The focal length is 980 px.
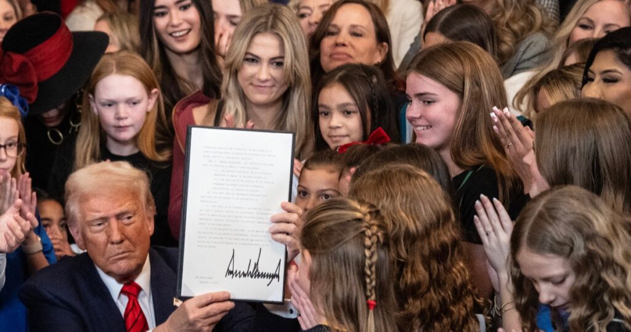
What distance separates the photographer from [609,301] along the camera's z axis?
279 centimetres

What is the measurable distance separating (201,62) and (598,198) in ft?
9.69

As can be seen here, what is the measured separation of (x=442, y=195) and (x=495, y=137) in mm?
773

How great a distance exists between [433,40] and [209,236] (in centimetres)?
213

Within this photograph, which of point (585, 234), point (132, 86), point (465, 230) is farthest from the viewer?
point (132, 86)

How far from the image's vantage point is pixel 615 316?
2793 millimetres

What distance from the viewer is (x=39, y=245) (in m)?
4.28

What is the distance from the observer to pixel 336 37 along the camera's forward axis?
5.45 metres

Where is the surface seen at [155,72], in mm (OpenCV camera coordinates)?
(-870, -508, 5332)

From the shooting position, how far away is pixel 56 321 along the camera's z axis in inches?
140

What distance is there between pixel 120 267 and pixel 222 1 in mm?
2363

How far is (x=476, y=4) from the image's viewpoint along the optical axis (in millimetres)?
5648

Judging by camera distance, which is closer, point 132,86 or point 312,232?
point 312,232

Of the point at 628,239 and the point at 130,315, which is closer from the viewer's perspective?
the point at 628,239

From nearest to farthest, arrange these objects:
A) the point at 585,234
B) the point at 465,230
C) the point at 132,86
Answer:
the point at 585,234 < the point at 465,230 < the point at 132,86

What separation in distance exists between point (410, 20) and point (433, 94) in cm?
229

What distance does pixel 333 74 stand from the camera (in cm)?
482

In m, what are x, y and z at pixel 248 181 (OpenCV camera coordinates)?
(-0.23, 0.05, 3.33)

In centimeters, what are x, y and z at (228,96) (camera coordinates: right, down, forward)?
(-44, -35, 494)

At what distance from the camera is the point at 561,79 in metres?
4.36

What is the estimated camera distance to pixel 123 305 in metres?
3.73

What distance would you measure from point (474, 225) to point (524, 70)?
73.9 inches

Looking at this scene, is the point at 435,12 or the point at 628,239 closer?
the point at 628,239
